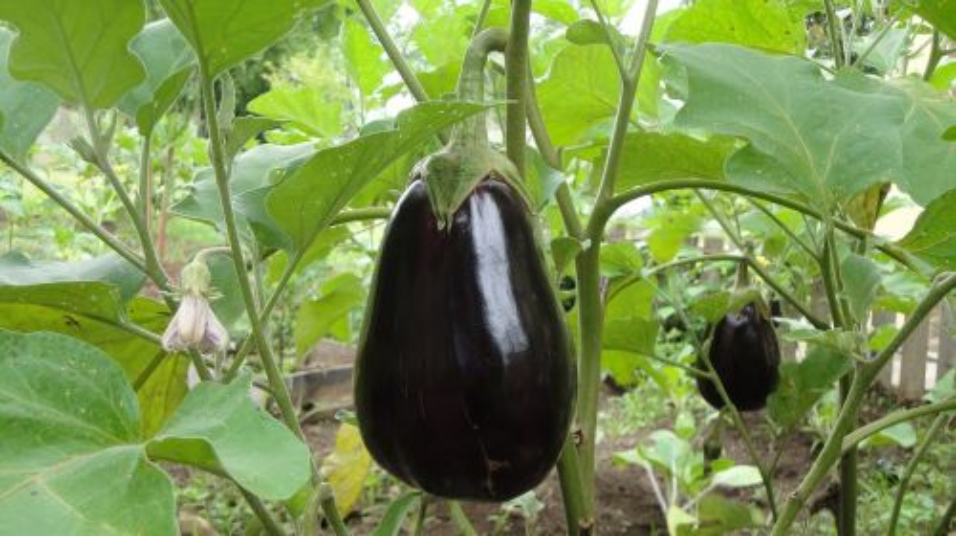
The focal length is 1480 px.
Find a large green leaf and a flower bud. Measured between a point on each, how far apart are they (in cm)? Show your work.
Large green leaf: at (790, 123), depth: about 84.4 cm
Flower bud: at (195, 316), depth: about 82.3 cm
Offset in the image plane: about 35.1 cm
Depth offset = 84.4 - 82.3 = 2.1 cm
Total distance = sqrt(offset in the image plane^2 + depth offset^2) = sqrt(35.1^2 + 2.1^2) = 35.2 cm
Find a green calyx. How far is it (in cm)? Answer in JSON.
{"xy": [469, 142], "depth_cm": 79.1}
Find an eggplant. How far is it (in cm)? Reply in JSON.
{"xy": [463, 351], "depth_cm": 73.7}
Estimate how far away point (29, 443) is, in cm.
66.4
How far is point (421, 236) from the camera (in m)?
0.763
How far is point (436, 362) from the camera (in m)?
0.737
